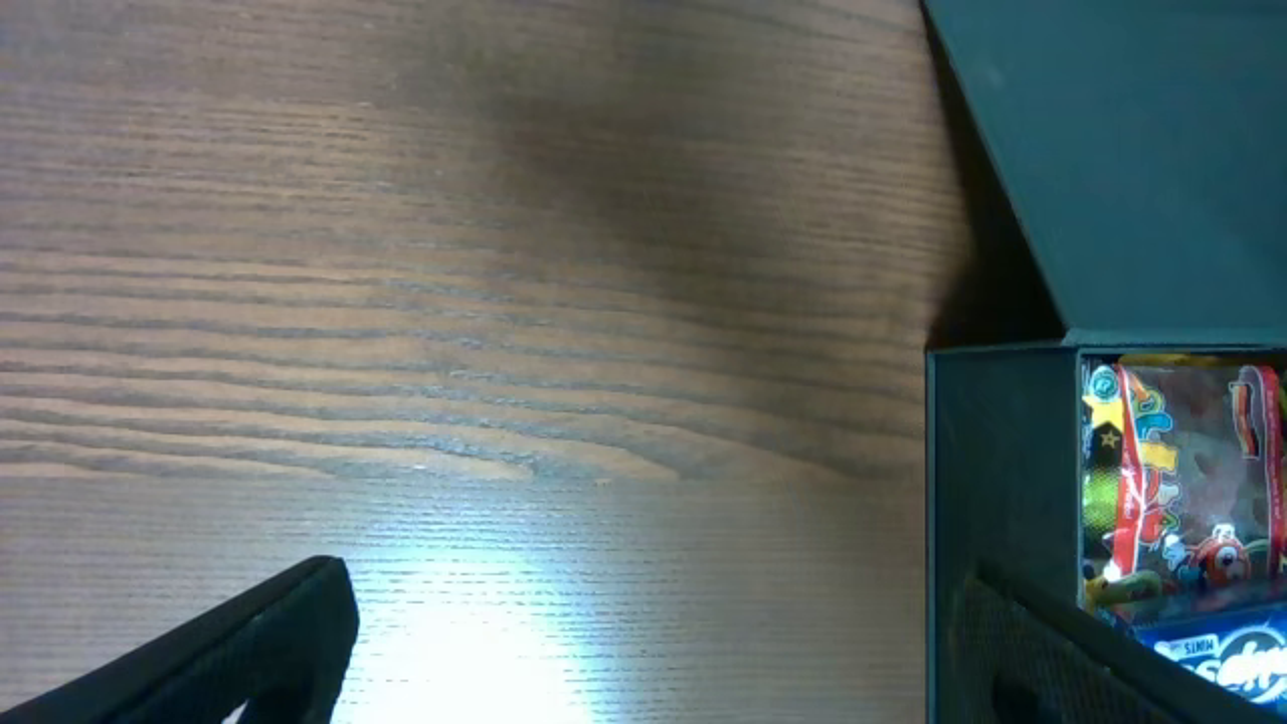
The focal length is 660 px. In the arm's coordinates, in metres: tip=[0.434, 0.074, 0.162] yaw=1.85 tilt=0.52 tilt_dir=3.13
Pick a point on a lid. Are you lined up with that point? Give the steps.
Lid: pixel (1123, 89)
Where the gripper would land: (575, 464)
Offset right in the image ≈ 0.228 m
Offset up in the image ≈ 0.161 m
Image right, in the arm's axes = (cos(yaw), sin(yaw)) = (cos(1.85), sin(1.85)) = (-0.276, 0.961)
Image up, in the arm's axes = (-sin(yaw), cos(yaw)) = (-0.961, -0.276)
Move = offset right × image right + offset up × image up = 0.228 × (-0.276, 0.961) + 0.161 × (-0.961, -0.276) = (-0.218, 0.175) m
New position = tip + move = (0.434, 0.074) + (-0.218, 0.175) = (0.216, 0.249) m
Distance to move = √((-0.218)² + 0.175²) = 0.280 m
Lined up (within 0.02 m)? 0.280 ≥ 0.02, so no
